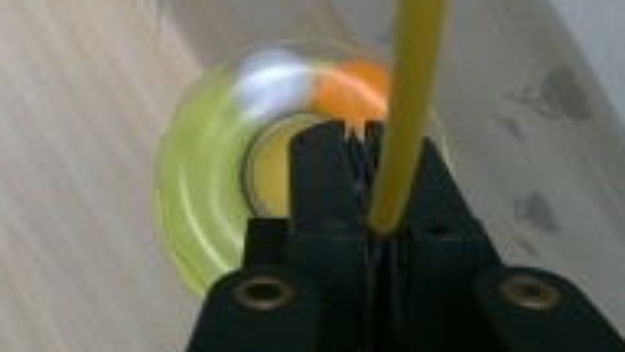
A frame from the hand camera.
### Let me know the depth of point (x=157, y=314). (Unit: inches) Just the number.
15.1

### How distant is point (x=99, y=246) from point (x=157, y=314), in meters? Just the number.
0.049

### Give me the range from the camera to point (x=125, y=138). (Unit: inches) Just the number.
15.1

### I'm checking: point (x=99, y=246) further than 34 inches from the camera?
no

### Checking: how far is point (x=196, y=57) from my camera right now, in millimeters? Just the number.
389

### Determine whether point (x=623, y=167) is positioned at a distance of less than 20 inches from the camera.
yes

